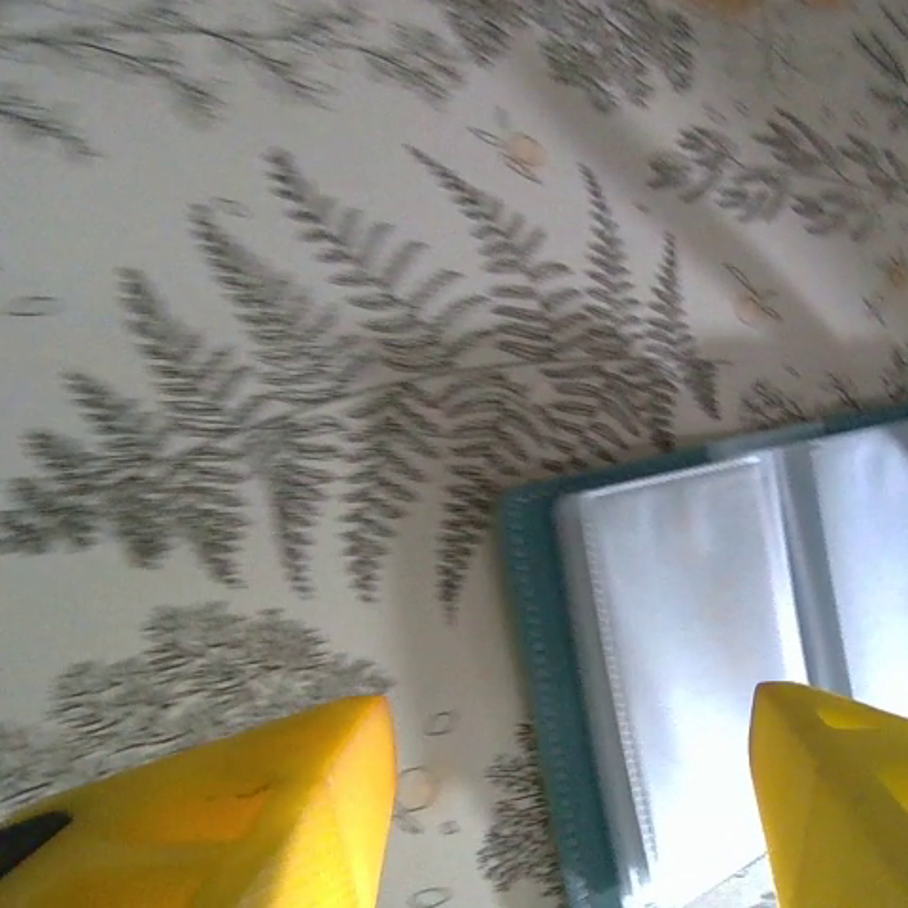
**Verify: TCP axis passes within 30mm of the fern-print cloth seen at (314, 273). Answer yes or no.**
No.

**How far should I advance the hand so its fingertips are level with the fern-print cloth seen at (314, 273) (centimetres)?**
About 8.1cm.

